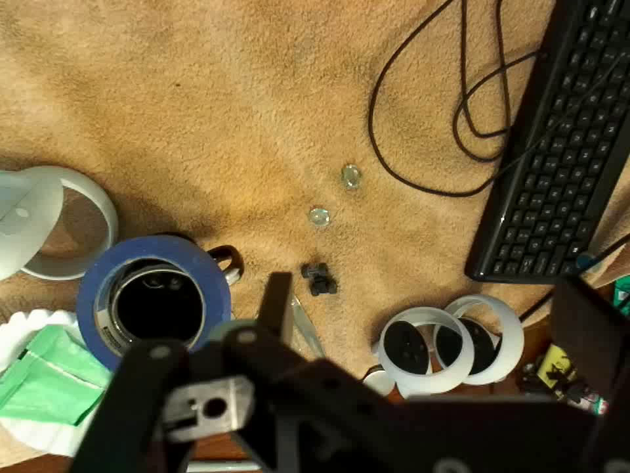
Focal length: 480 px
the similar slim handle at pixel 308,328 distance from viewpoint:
49.9 cm
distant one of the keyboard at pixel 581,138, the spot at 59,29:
the keyboard at pixel 581,138
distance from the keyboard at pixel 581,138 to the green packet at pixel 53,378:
53.3 cm
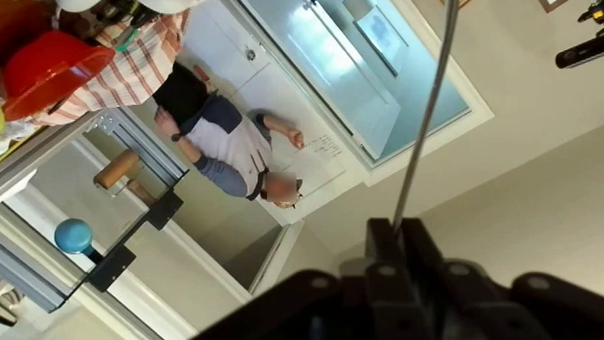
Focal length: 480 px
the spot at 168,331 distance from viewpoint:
277.7 cm
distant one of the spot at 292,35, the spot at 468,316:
the spot at 292,35
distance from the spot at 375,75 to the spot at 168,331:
240.6 cm
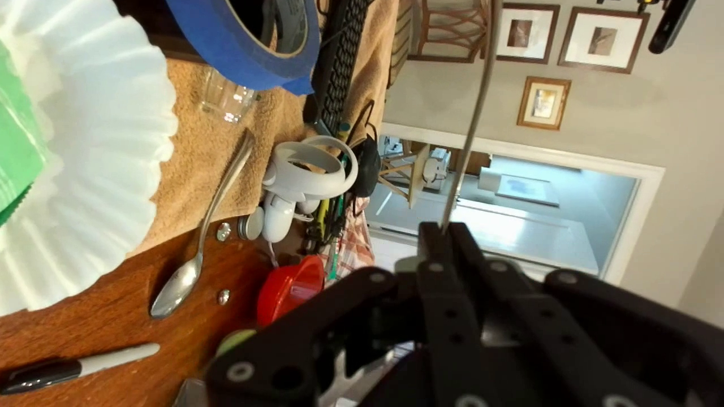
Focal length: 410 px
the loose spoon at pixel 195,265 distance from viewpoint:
38.6 cm
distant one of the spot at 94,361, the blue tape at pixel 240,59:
the spot at 94,361
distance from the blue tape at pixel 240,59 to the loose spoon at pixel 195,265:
23.0 cm
